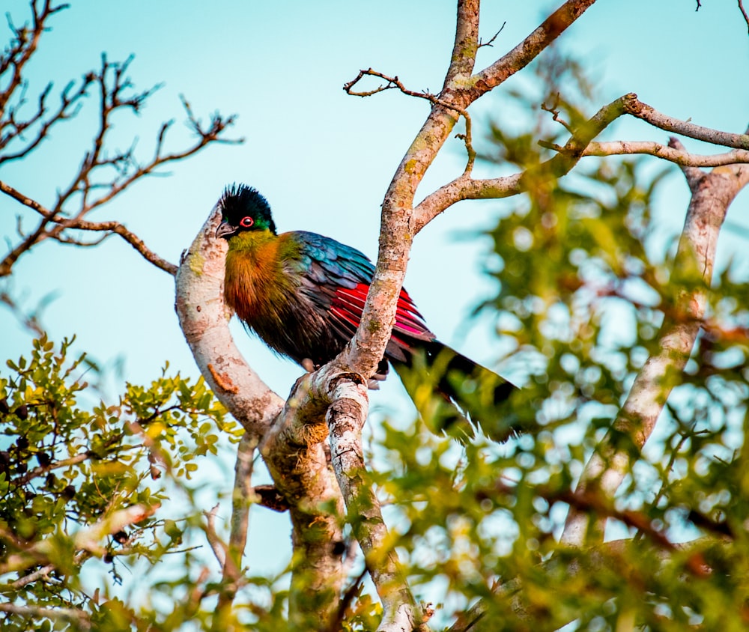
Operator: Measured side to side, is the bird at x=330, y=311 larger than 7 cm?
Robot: Yes
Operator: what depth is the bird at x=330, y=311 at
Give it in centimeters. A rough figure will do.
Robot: 128
